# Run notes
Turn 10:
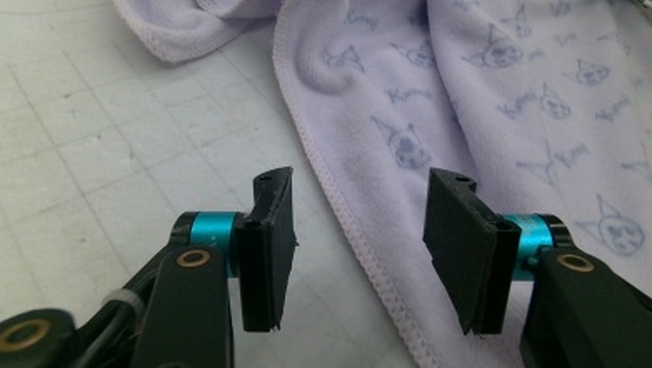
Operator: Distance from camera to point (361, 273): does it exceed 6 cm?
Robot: Yep
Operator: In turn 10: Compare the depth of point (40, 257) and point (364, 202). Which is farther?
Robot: Point (364, 202)
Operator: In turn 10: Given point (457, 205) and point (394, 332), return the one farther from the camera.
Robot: Point (394, 332)
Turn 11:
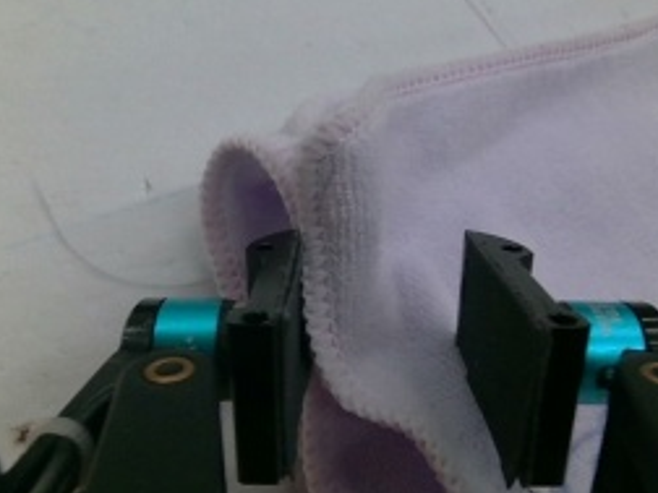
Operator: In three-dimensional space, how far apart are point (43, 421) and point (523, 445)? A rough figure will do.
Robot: 8 cm
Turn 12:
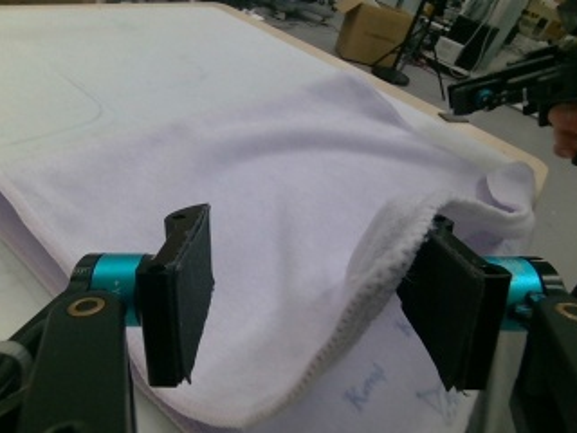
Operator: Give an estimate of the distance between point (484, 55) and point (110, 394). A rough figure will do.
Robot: 364 cm
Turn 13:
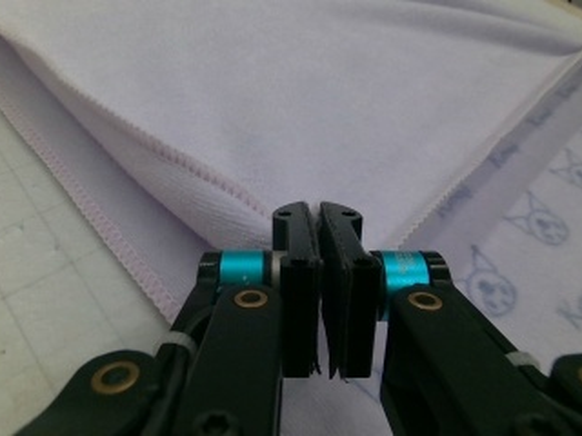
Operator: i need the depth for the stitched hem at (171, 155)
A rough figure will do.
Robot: 13 cm
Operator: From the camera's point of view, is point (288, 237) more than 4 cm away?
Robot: Yep
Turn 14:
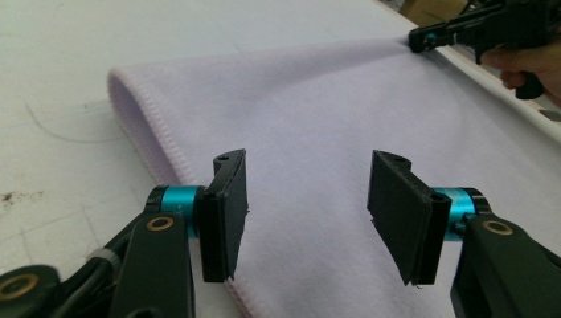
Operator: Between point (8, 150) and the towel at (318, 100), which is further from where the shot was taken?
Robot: The towel at (318, 100)
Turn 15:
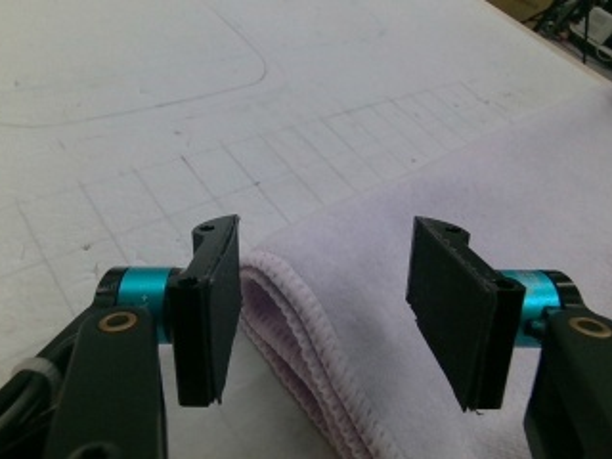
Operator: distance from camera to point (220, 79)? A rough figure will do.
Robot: 20 cm
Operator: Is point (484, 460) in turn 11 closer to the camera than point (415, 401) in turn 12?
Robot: Yep
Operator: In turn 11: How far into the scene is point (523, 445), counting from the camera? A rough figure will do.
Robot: 8 cm
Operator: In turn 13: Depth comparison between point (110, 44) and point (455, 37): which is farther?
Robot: Point (455, 37)
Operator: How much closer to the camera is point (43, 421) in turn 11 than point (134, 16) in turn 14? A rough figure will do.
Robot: 12 cm
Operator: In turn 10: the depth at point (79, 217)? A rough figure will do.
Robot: 11 cm
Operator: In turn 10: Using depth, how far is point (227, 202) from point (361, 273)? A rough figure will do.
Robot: 5 cm
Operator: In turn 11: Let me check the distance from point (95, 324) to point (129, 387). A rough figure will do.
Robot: 6 cm
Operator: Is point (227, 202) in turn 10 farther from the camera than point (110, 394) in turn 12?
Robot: Yep
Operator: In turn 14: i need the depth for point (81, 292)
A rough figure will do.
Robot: 6 cm
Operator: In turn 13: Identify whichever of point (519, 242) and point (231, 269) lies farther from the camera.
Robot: Point (519, 242)
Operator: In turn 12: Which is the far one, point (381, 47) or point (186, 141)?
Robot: Point (381, 47)
